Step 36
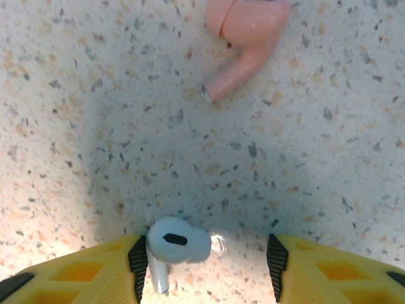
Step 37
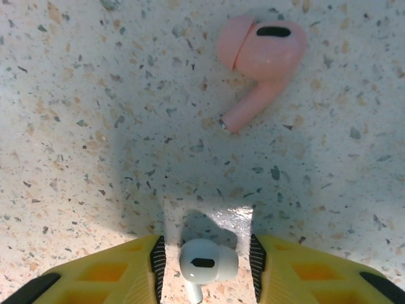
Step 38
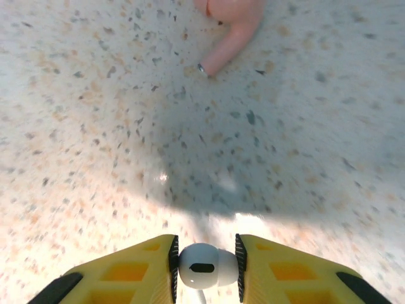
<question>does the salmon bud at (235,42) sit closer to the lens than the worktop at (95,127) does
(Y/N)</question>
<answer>Y</answer>
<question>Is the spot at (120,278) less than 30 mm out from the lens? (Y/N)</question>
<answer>N</answer>
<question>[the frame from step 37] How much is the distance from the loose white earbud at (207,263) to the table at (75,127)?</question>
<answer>approx. 64 mm</answer>
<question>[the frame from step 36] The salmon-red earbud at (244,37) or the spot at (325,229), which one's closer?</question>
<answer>the salmon-red earbud at (244,37)</answer>
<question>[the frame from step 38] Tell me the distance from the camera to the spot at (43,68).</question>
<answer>approx. 95 mm</answer>
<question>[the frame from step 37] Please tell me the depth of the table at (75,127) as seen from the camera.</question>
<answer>approx. 84 mm</answer>
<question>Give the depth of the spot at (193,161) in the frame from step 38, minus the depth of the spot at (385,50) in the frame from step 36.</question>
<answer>26 mm</answer>
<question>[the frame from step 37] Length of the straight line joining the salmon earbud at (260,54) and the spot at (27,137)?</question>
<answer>approx. 84 mm</answer>
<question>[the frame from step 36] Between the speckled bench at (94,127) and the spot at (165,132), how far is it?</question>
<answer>approx. 24 mm</answer>
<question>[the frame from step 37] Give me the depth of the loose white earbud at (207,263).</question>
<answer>approx. 83 mm</answer>
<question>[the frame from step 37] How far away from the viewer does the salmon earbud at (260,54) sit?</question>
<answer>approx. 58 mm</answer>
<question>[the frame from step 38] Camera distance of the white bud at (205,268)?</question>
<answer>approx. 88 mm</answer>
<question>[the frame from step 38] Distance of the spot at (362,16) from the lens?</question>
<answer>approx. 75 mm</answer>
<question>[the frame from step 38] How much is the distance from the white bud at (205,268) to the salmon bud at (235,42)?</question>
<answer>approx. 77 mm</answer>
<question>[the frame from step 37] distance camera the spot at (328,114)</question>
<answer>approx. 73 mm</answer>
